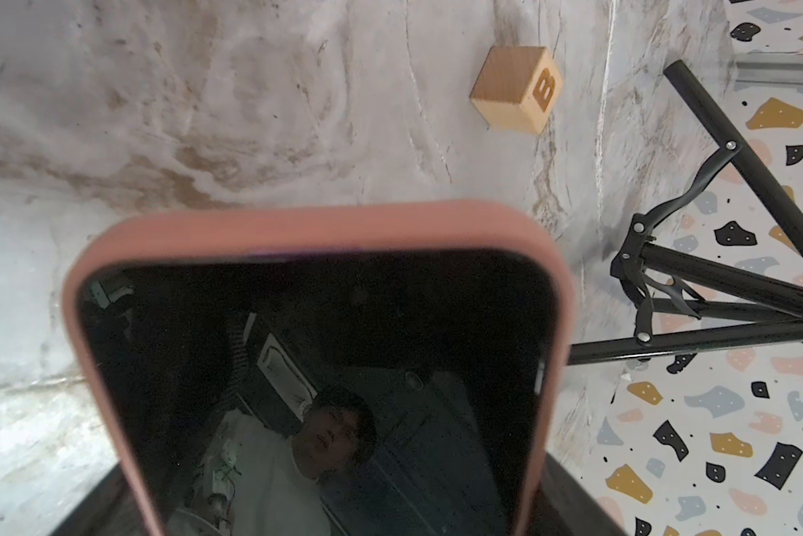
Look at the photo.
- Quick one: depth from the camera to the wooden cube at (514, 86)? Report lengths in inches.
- Roughly 8.7 in
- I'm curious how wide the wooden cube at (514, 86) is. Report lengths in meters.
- Roughly 0.040 m
